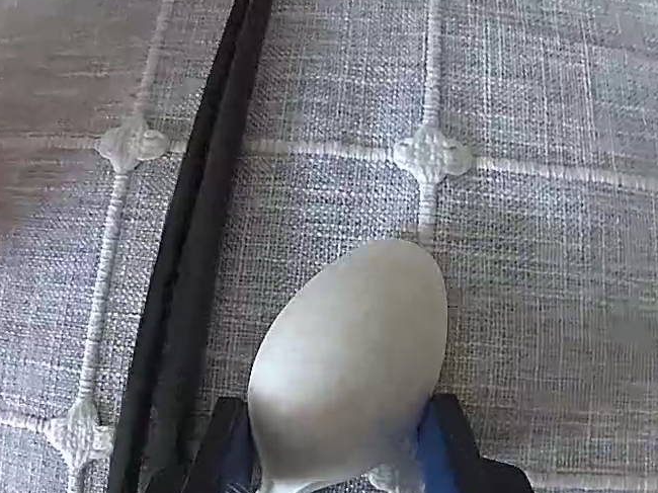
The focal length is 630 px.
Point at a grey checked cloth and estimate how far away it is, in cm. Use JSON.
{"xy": [626, 25], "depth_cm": 14.8}
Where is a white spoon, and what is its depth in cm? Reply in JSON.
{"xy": [344, 373], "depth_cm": 11.3}
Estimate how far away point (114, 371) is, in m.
0.130
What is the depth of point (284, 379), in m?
0.114
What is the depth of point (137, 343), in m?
0.129
